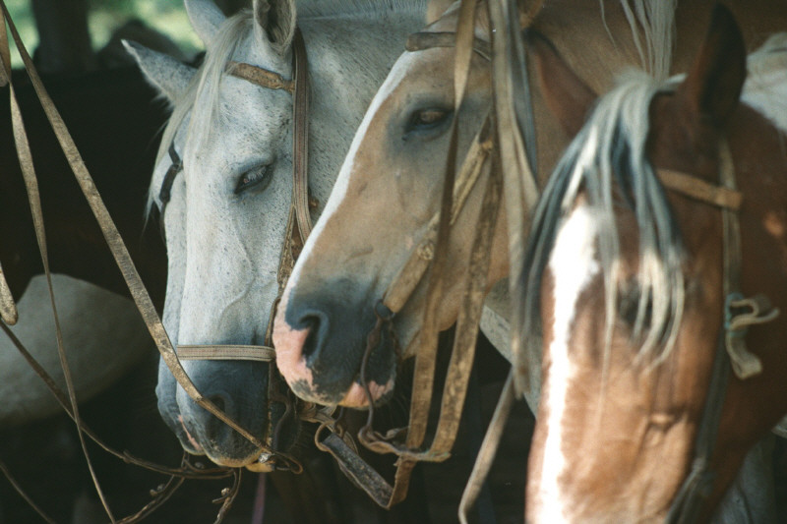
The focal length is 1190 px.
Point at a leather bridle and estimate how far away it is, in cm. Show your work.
Position in the image: (288, 242)
Edge pixels: (257, 470), (296, 29)
Span in pixels = √((296 - 257)² + (470 - 29)²) = 443 px
Actual span ≈ 56.0 cm
Depth = focal length · actual span / span in pixels = 1190 · 56.0 / 443 = 150.4 cm
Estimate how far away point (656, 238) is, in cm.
87.8
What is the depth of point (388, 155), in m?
1.20
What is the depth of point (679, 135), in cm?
91.2
